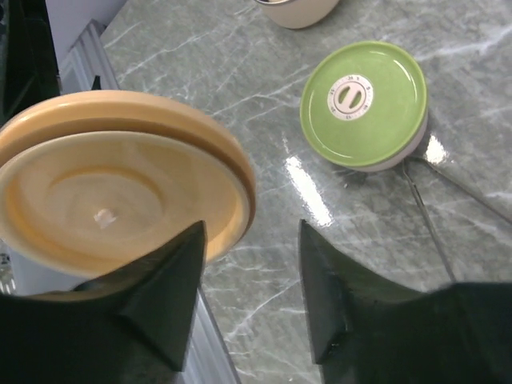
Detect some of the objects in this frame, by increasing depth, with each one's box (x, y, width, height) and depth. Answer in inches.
- beige cup: [0, 90, 255, 188], 5.2 in
- green lidded round container: [300, 42, 128, 130], 11.3 in

